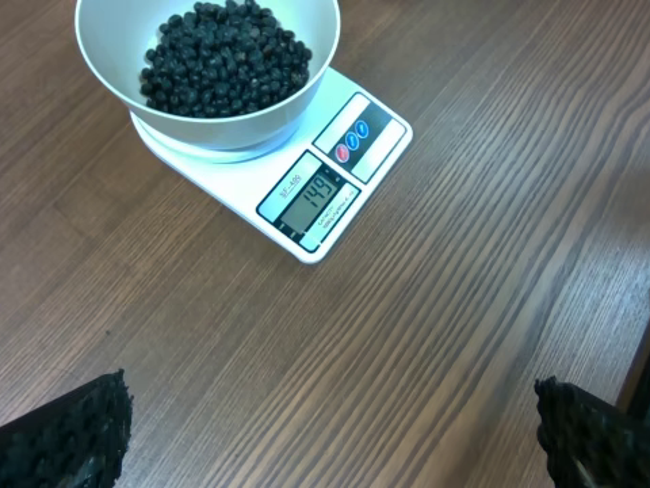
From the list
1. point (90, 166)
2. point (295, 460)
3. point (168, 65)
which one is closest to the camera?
point (295, 460)

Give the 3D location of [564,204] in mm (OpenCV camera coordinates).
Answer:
(211, -35, 378)

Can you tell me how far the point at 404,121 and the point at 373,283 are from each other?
0.465ft

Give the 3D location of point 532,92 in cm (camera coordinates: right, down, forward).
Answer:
(20.1, -14.6, 41.3)

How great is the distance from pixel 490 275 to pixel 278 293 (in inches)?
6.74

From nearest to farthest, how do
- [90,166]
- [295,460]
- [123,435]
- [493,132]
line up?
[123,435], [295,460], [90,166], [493,132]

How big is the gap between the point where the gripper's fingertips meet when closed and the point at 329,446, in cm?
23.4

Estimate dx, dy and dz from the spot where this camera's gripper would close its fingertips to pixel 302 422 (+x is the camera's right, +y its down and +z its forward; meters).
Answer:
(-0.019, 0.090, 0.212)

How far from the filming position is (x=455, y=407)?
31.8 centimetres

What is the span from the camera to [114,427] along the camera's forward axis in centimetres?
9.1

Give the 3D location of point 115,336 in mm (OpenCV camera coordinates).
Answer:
(-148, 66, 316)

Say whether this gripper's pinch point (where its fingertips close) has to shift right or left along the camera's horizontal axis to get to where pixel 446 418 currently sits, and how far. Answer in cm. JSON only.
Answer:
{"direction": "right", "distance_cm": 8.5}

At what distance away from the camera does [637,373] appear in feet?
1.102

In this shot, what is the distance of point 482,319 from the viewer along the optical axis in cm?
34.0

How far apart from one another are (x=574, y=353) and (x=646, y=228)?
5.53 inches

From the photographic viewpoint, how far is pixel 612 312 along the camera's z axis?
35.0 cm

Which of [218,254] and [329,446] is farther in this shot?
[218,254]

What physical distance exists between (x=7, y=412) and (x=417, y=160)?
0.354 m

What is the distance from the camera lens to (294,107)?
0.283 meters

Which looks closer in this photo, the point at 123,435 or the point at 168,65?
the point at 123,435

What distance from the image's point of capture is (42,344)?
1.021 ft

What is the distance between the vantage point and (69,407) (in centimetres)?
7.8

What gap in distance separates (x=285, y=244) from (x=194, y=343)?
96mm

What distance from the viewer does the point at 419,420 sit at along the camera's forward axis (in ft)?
1.028

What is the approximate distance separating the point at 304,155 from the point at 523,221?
194 millimetres

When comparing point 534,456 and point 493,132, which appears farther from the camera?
point 493,132

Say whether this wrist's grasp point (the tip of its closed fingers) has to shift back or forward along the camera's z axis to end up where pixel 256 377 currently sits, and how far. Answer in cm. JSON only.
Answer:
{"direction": "forward", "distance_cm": 22.0}
